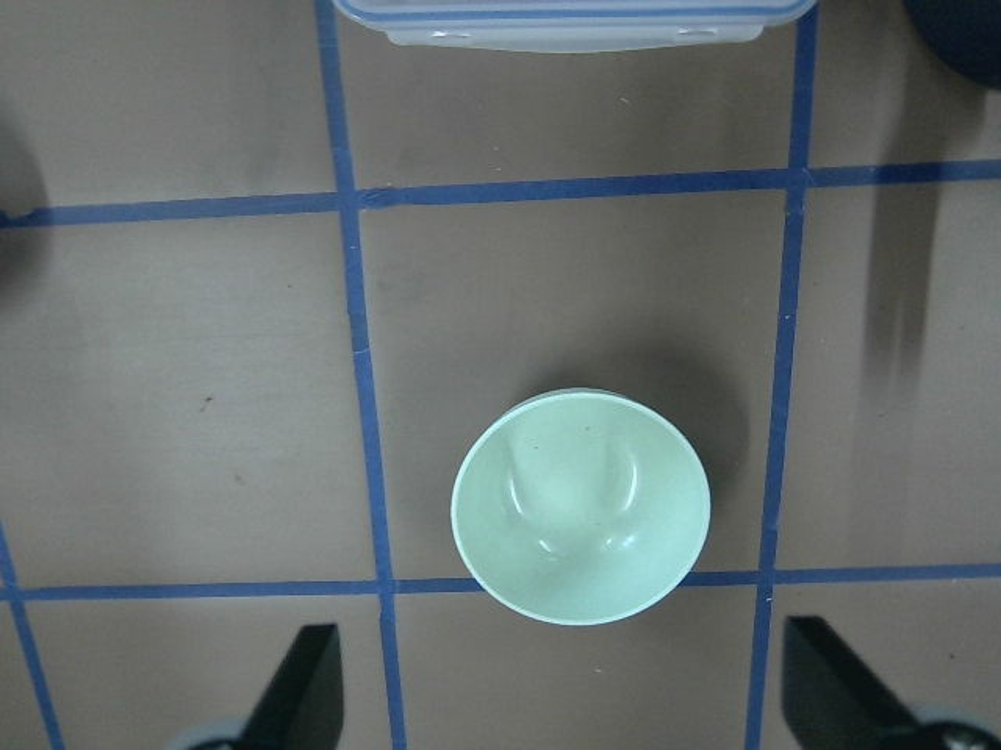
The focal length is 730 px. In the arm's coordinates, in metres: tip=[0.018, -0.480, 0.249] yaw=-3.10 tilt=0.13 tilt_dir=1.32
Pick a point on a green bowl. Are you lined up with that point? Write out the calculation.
Green bowl: pixel (582, 491)
Where the gripper would land: (543, 393)
Gap right in the picture ≈ 0.023 m
Gap up in the picture ≈ -0.075 m
Picture right, in the arm's axes = (cos(yaw), sin(yaw)) = (cos(-3.10), sin(-3.10)) = (-0.999, -0.042)
Picture up, in the arm's axes = (-sin(yaw), cos(yaw)) = (0.042, -0.999)
Move = gap right * picture right + gap up * picture up = 0.023 * (-0.999, -0.042) + (-0.075) * (0.042, -0.999) = (-0.026, 0.074) m
New position = tip + move = (0.018, -0.480) + (-0.026, 0.074) = (-0.008, -0.406) m
Length of the move = sqrt((-0.026)^2 + 0.074^2) = 0.078 m
Lined up (within 0.02 m)? 0.078 >= 0.02, so no
